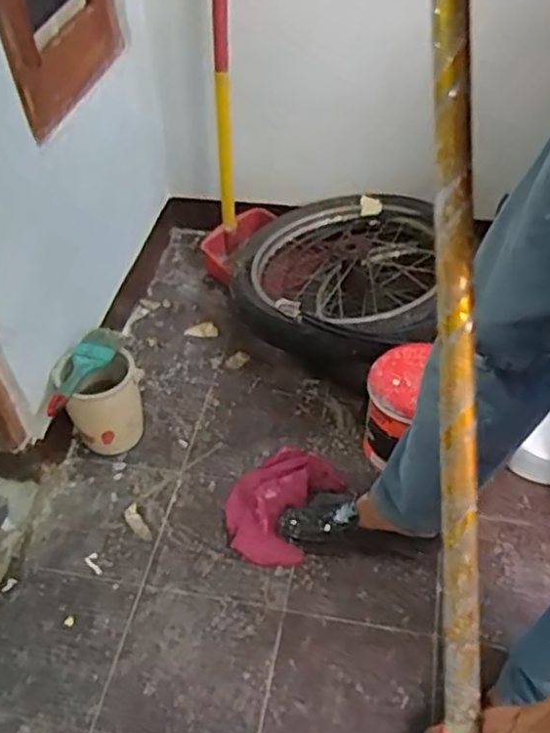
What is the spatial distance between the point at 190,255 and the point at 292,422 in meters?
0.644

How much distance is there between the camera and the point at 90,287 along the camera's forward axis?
4.490ft

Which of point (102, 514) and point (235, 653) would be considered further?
point (102, 514)

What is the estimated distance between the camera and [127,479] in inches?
50.45

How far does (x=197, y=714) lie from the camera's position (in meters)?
0.948

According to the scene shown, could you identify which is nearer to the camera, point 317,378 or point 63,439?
point 63,439

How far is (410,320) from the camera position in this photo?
1.345 m

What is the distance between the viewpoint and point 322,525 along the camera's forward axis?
3.710ft

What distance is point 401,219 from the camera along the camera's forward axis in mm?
1663

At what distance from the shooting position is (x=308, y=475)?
125.2 centimetres

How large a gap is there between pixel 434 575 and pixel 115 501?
1.973 ft

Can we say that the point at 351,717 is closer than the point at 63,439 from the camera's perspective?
Yes

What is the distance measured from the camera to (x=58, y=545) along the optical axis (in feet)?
3.860

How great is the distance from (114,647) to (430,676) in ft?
1.669

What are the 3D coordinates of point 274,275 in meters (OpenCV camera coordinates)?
(-0.004, -0.202, 1.598)

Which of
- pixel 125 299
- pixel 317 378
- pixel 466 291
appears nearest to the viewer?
pixel 466 291

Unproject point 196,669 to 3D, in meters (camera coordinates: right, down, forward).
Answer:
(-0.125, 0.484, 1.000)

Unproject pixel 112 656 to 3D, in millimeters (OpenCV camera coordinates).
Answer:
(-265, 473, 1024)

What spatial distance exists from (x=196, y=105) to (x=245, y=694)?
4.233 ft

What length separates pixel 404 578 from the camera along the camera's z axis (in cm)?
111.2

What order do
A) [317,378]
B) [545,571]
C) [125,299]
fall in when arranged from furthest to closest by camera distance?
[125,299]
[317,378]
[545,571]

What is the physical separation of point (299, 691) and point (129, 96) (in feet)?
4.056

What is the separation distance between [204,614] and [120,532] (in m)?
0.236
